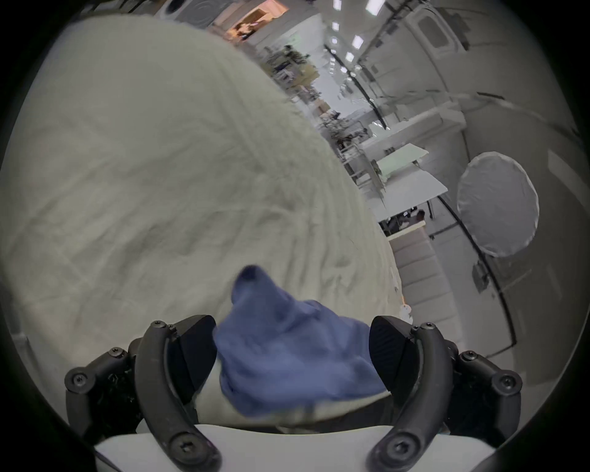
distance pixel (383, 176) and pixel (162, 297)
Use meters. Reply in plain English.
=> It comes to 4.26 m.
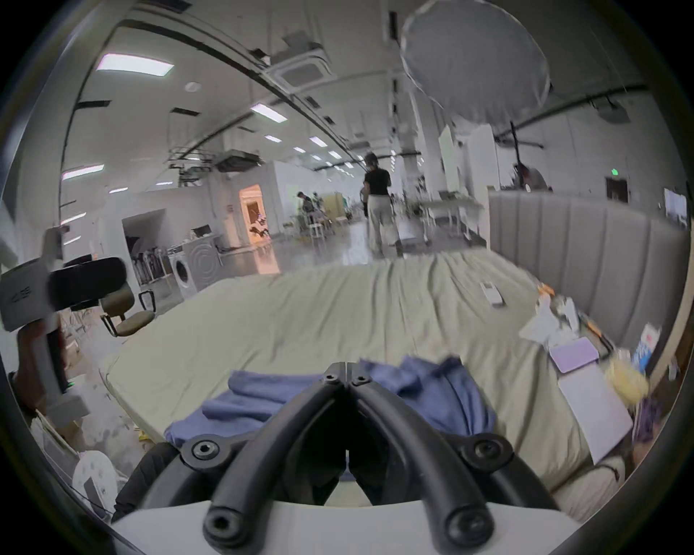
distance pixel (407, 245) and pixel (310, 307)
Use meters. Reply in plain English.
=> It comes to 2.98 m.
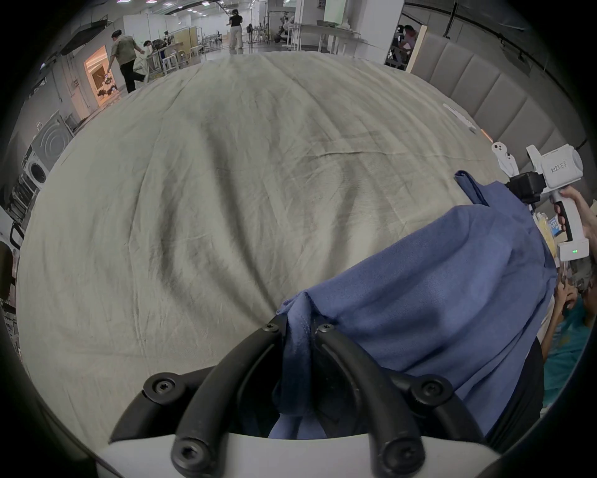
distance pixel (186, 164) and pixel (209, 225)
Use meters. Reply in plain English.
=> It comes to 0.07 m.
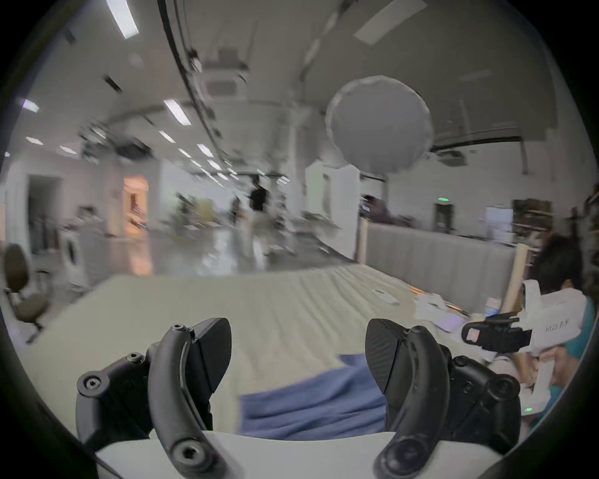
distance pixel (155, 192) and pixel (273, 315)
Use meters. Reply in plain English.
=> It comes to 7.56 m.
